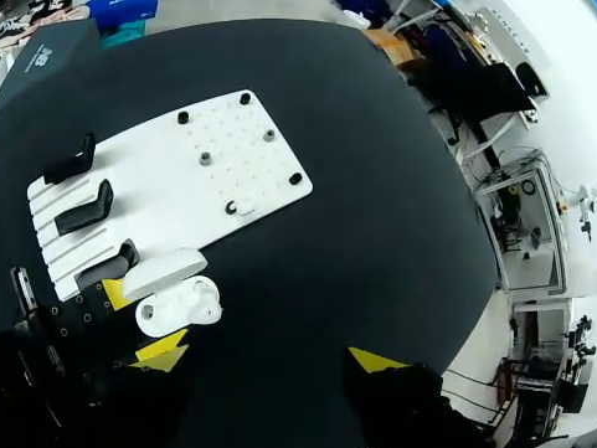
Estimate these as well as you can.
From where the camera sits, does the white peg board at pixel (x=179, y=178) lie nearer than the open case at pixel (x=179, y=303)? Return JSON. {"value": false}
The point at (x=184, y=253) — depth (m)? Return JSON. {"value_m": 0.123}
Can you tell how far the point at (x=343, y=200) is from the camera (m)? Return JSON. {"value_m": 0.325}
